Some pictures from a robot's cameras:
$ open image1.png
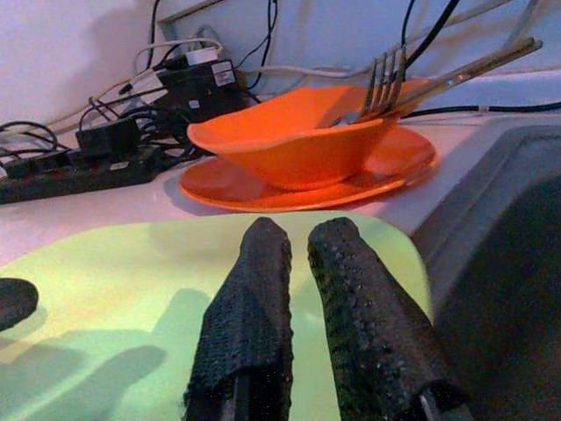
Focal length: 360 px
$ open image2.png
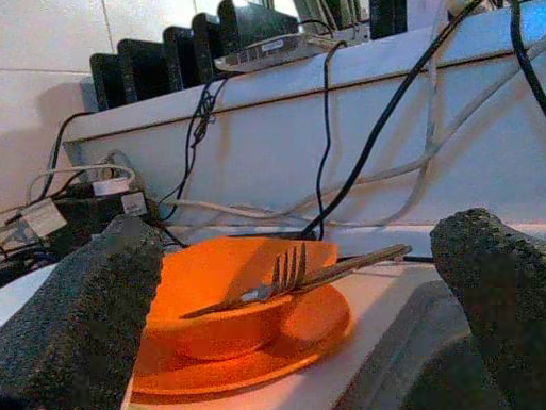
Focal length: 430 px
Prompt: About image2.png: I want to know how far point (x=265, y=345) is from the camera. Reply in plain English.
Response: Its depth is about 321 mm.

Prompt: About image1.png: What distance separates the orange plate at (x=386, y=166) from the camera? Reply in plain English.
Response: The camera is 277 mm from the orange plate at (x=386, y=166).

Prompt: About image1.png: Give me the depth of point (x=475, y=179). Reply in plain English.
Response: Approximately 246 mm.

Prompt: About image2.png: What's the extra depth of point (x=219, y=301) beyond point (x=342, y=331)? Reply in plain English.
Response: Looks like 86 mm.

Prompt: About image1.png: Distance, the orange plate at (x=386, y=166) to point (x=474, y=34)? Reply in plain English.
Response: Best guess: 194 mm.

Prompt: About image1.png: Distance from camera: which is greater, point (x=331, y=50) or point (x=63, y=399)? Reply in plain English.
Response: Farther: point (x=331, y=50)

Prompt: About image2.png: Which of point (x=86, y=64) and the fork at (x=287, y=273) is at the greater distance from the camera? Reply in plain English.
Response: That would be point (x=86, y=64).

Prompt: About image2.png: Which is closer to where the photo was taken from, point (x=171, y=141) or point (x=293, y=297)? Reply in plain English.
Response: Pretty sure it's point (x=293, y=297).

